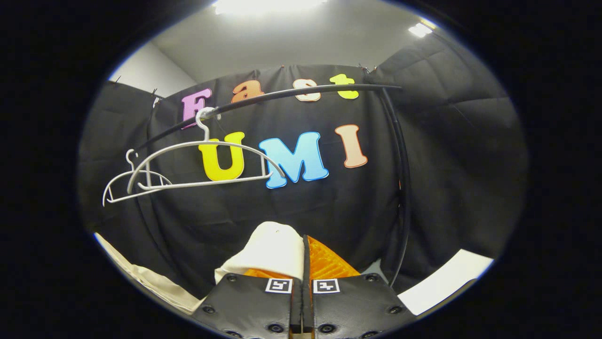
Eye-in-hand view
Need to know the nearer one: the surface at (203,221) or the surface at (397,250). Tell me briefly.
Looks like the surface at (203,221).
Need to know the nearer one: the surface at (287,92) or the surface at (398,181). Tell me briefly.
Looks like the surface at (287,92).
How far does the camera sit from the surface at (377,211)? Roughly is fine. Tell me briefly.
Roughly 0.95 m.
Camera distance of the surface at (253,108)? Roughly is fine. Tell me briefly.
The depth is 0.84 m.
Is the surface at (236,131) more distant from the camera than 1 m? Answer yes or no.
No
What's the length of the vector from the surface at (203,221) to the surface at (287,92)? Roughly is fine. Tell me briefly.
approx 0.91 m
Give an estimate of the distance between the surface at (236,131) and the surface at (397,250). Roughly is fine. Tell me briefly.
About 1.58 m.
